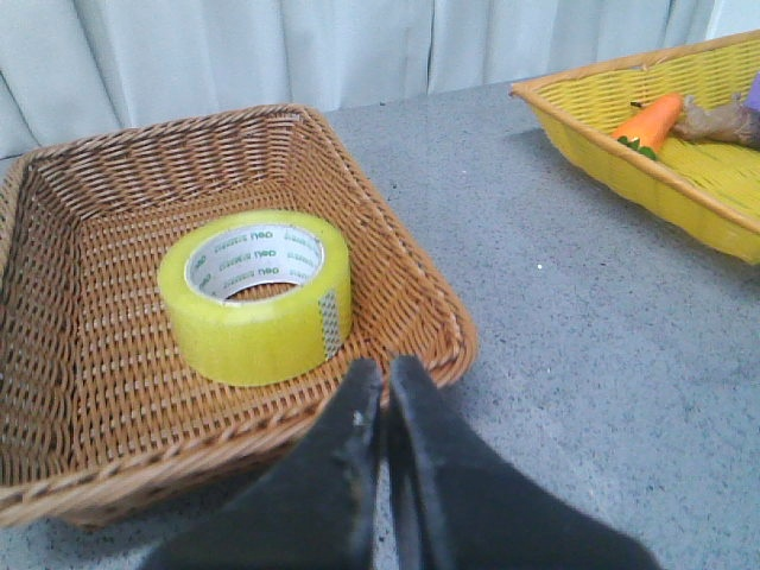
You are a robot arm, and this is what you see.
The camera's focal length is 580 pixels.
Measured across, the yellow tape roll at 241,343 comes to 10.1 cm.
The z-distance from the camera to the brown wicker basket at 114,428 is 31.7 cm.
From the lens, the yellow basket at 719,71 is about 61.0 cm away.
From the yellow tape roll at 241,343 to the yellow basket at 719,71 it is 57.0 cm.
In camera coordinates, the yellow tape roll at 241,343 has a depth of 31.0 cm.
